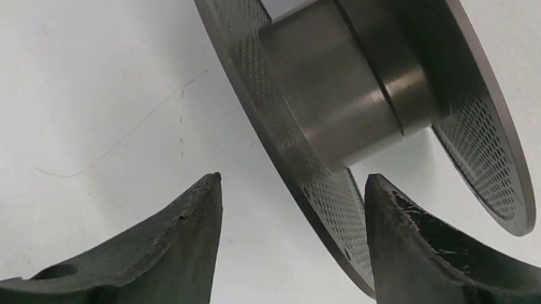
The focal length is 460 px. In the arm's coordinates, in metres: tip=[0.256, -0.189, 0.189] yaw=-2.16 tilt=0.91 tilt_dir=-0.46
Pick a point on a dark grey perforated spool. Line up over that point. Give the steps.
Dark grey perforated spool: at (363, 70)
Spot straight below the gripper: (297, 182)
Gap right in the image ≈ 0.020 m
Gap up in the image ≈ 0.044 m
Image right, in the arm's axes = (cos(yaw), sin(yaw)) = (cos(-2.16), sin(-2.16)) = (-0.556, -0.831)
Image up, in the arm's axes = (-sin(yaw), cos(yaw)) = (0.831, -0.556)
Move = gap right × image right + gap up × image up = 0.020 × (-0.556, -0.831) + 0.044 × (0.831, -0.556) = (0.025, -0.041) m
New position = tip + move = (0.256, -0.189) + (0.025, -0.041) = (0.281, -0.230) m
Distance to move = √(0.025² + (-0.041)²) = 0.048 m
Lined up already (within 0.02 m)? 0.048 ≥ 0.02, so no
